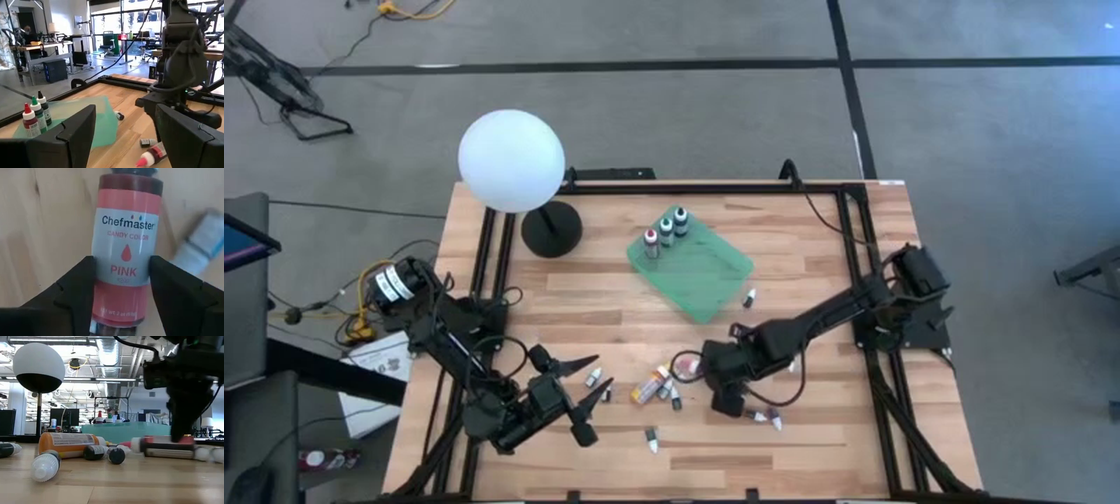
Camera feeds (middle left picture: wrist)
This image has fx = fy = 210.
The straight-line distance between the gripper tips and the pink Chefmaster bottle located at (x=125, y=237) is 0.8 in.
